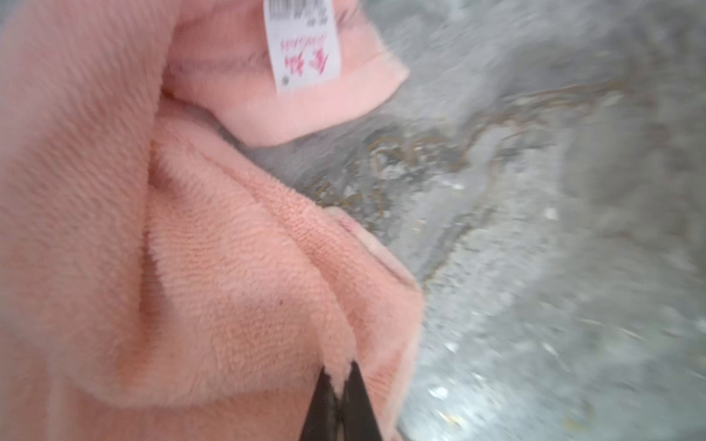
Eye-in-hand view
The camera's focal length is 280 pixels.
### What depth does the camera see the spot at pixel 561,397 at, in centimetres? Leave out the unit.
13.3

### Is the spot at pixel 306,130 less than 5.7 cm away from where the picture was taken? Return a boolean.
False

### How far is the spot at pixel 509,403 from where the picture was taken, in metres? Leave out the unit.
0.131

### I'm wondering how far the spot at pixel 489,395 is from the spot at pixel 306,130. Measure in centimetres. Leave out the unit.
13.9

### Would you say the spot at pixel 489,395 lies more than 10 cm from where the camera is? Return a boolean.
True

